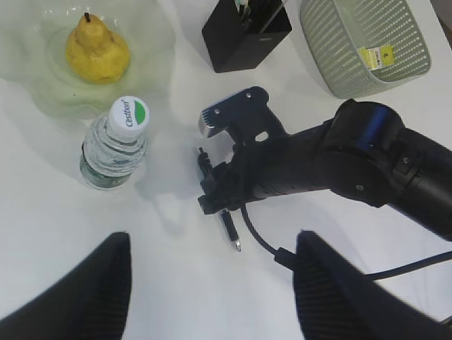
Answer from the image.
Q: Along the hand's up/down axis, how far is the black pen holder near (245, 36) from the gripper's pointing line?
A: Up by 4.4 cm.
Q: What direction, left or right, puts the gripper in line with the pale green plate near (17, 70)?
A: Left.
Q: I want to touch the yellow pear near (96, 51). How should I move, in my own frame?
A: Left by 13.1 cm / up by 3.0 cm / forward by 35.1 cm.
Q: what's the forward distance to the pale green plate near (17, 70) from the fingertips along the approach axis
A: 33.6 cm.
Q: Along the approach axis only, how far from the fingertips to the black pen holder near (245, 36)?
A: 40.4 cm.
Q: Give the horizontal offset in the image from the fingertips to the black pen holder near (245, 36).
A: Right by 4.3 cm.
